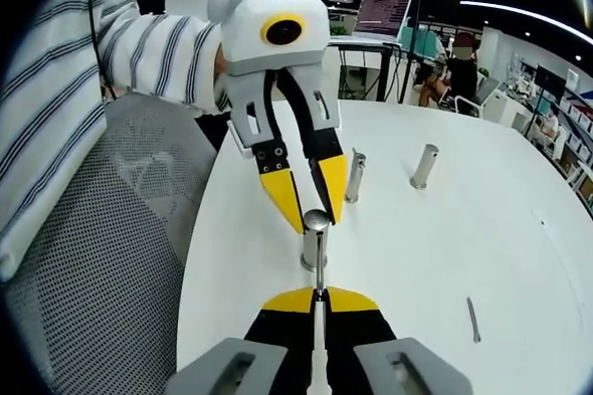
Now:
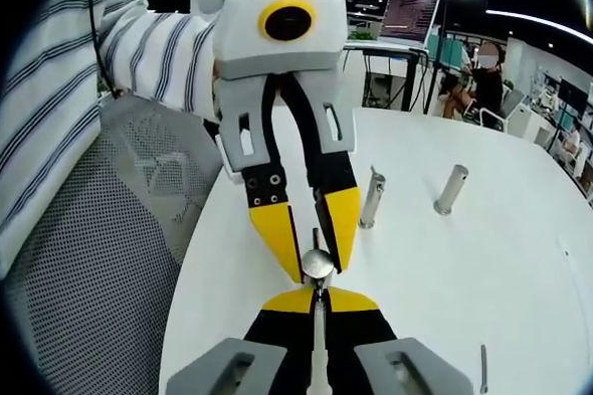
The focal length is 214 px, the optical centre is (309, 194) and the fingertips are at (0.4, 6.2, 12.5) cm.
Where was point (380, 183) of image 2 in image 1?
[361, 160]
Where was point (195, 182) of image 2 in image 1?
[189, 178]
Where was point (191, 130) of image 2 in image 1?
[185, 127]
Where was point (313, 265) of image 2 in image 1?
[313, 221]
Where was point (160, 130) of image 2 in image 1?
[155, 128]
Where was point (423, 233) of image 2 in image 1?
[402, 204]
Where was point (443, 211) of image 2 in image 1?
[419, 186]
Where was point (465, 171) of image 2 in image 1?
[436, 149]
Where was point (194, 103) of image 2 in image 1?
[195, 95]
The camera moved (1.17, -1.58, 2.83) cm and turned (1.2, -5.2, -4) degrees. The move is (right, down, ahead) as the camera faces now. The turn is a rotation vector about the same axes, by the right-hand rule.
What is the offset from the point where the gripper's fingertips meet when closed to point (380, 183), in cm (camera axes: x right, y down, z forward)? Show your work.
In image 1: (361, 160)
Lens distortion: small
With the camera's turn undone = (361, 160) rotated by (-1.2, 5.2, 4) degrees = (384, 168)
Parallax in y = 168 - 183 = -15 px
Pixels from centre = 168 - 194 = -26 px
Depth = (focal length * move down - pixels from centre * move ahead) / parallax = (214 * (-1.58) - (-26) * 2.83) / (-15) = (-338.12 - (-73.58)) / (-15) = -264.54 / (-15) = 17.6 cm
Right of the camera ≈ 6.1 cm
Down from the camera ≈ -1.0 cm
From the fingertips = (right, down, depth) - fingertips = (6.1, -1.0, 17.6) - (0.4, 6.2, 12.5) = (5.7, -7.2, 5.1) cm
Between the fingers? no
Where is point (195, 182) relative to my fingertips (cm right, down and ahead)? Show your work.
In image 1: (189, 178)
Lens distortion: too large to triangulate
Depth by eye ≈ 25.7 cm
Right of the camera ≈ -15.2 cm
Down from the camera ≈ -1.7 cm
From the fingertips = (right, down, depth) - fingertips = (-15.2, -1.7, 25.7) - (0.4, 6.2, 12.5) = (-15.6, -7.9, 13.2) cm
Between the fingers? no
